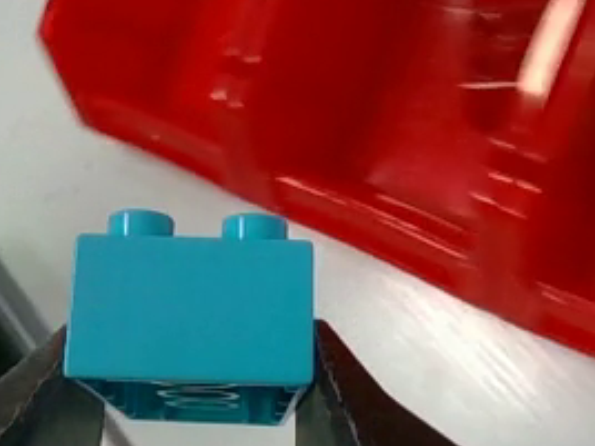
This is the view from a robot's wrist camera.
The depth of the spot at [14, 200] is 0.52 m.
From where the picture was taken, the red tray near [169, 34] is about 0.46 m away.
The z-distance from the camera to the teal brick near [187, 311] is 0.11 m.
The spot at [232, 209] lies at roughly 0.44 m from the camera.
Seen from the camera, the spot at [407, 85] lies at a depth of 0.39 m.
Along the camera's viewing axis, the spot at [32, 376] is 0.11 m out.
Weighing the spot at [5, 327] against the spot at [533, 333] for camera distance, the nearer is the spot at [533, 333].
The range from the camera to the spot at [438, 331] is 0.38 m.
